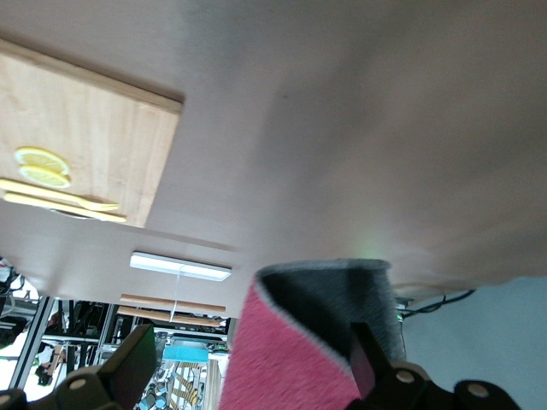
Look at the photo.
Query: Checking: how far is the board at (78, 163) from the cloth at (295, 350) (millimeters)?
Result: Roughly 369 mm in a straight line.
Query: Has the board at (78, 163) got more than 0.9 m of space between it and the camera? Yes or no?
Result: no
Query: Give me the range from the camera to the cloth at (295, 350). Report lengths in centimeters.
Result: About 20.4 cm.
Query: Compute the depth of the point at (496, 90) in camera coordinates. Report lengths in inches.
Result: Looks like 11.9 in.
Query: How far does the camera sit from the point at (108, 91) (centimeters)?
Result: Maybe 30.9 cm.
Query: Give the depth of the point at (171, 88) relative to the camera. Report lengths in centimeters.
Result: 32.1 cm from the camera.
